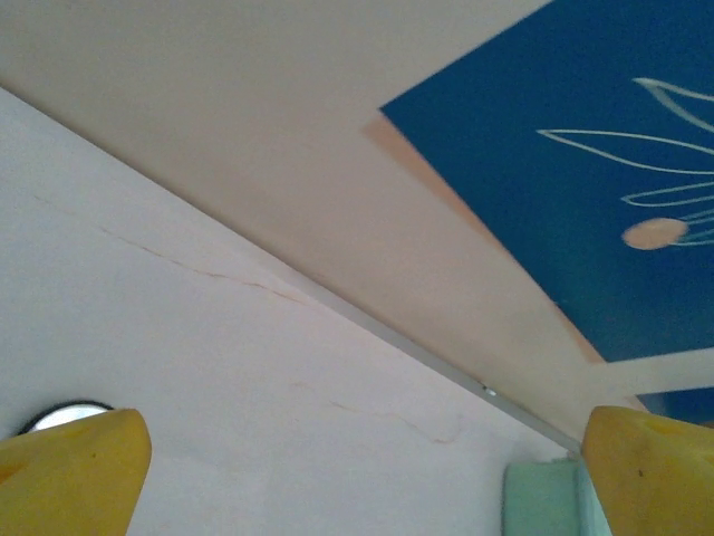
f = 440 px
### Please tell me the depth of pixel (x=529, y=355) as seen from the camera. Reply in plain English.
0.475 m or so.

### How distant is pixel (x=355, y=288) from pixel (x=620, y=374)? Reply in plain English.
Somewhere around 0.347 m.

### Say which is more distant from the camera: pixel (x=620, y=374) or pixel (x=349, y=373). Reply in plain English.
Pixel (x=620, y=374), I'd say.

